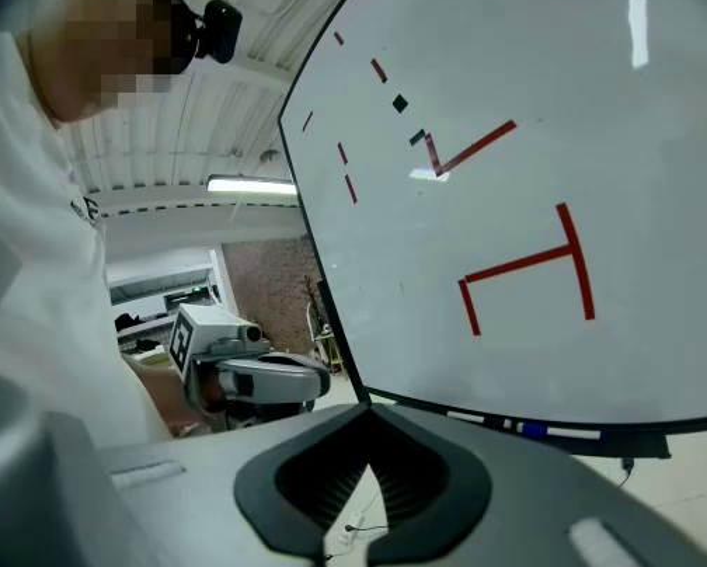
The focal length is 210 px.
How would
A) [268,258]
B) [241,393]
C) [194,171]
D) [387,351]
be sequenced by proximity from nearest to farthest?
1. [241,393]
2. [387,351]
3. [194,171]
4. [268,258]

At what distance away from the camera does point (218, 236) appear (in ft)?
9.546

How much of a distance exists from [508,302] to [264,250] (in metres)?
5.404

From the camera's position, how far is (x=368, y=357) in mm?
488

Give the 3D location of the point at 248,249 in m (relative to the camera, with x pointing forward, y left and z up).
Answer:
(5.440, 2.805, 0.938)

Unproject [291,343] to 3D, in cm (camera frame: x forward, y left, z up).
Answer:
(472.4, 145.8, -136.4)

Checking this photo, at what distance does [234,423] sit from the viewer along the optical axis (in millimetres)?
179

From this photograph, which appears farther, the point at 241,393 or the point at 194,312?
the point at 194,312

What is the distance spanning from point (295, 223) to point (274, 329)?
2.820 meters

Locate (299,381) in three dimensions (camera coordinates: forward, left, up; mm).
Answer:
(155, 43, -76)

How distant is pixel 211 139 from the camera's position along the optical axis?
5.951 ft

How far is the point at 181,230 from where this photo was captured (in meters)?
2.541

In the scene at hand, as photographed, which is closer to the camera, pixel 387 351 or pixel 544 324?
pixel 544 324

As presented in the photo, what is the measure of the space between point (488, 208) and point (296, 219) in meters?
3.673

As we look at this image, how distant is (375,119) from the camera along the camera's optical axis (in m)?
0.314

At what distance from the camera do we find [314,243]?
57.7 centimetres

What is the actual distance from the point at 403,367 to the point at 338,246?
298 mm

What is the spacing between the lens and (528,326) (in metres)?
0.198

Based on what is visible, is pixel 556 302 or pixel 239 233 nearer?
pixel 556 302

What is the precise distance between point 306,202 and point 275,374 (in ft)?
1.663

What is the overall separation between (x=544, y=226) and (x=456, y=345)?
20.1cm

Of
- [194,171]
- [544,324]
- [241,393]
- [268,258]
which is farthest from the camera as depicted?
[268,258]

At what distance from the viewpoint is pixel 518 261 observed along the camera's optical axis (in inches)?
7.79
